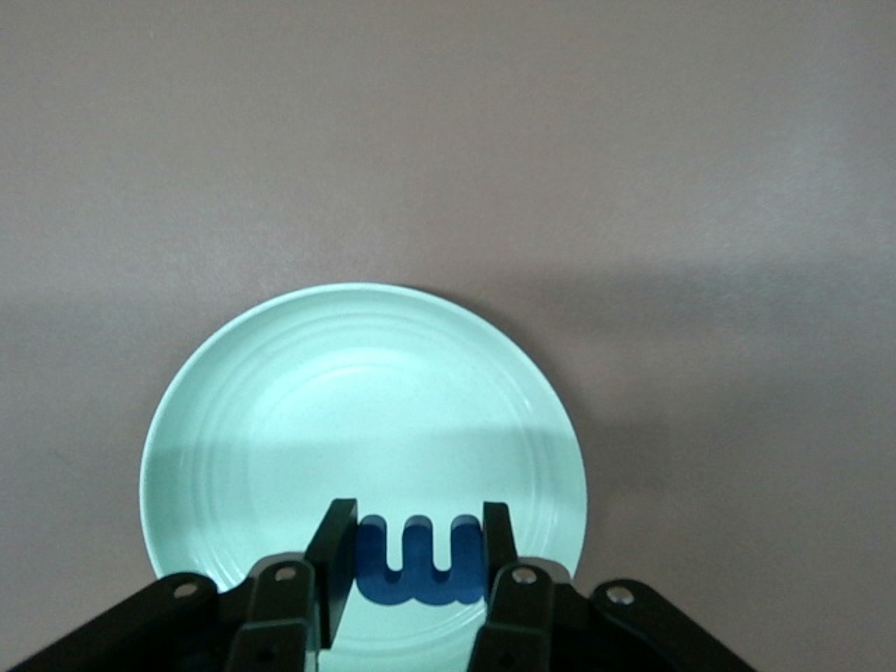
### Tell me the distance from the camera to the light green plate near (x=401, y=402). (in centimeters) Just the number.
25.7

